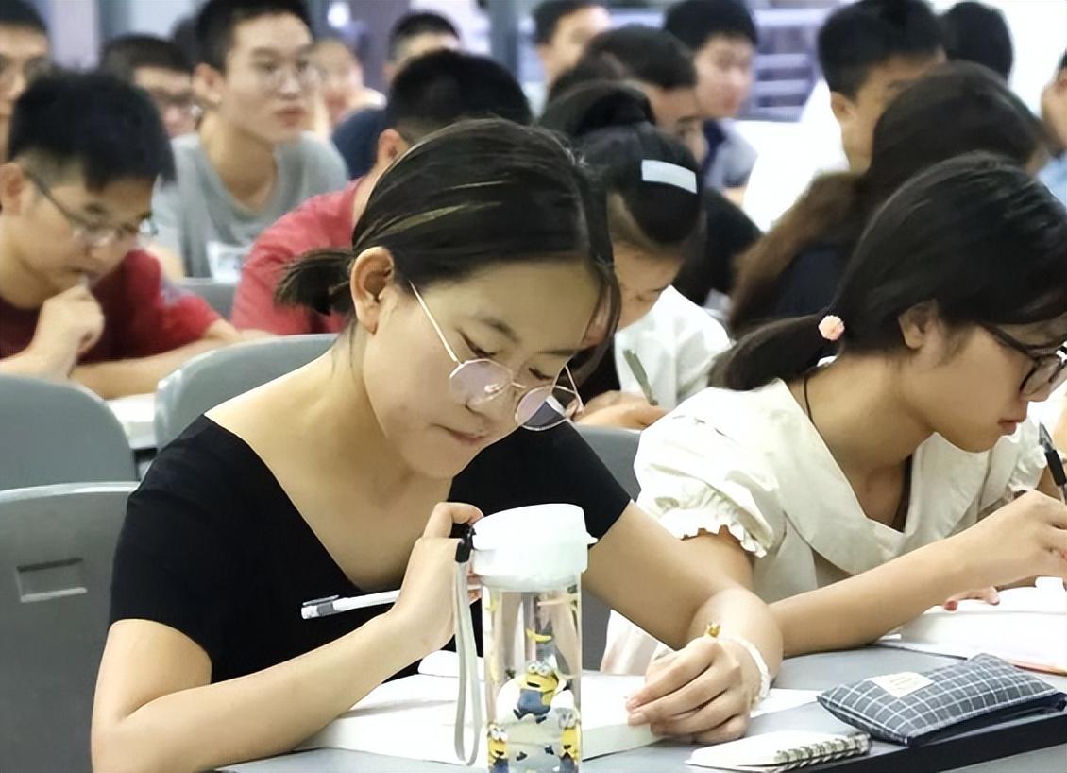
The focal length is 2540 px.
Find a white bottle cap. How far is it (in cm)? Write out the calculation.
Location: (532, 548)
Edge pixels: (472, 557), (594, 540)
Size in the image = sqrt((594 - 472)^2 + (557 - 540)^2) = 123 px
True size: about 7.5 cm
Distance from the camera = focal length * true size / size in the image = 2540 * 7.5 / 123 = 154.9 cm
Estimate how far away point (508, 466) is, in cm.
200.0
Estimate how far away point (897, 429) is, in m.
2.187
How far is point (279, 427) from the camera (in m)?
1.849
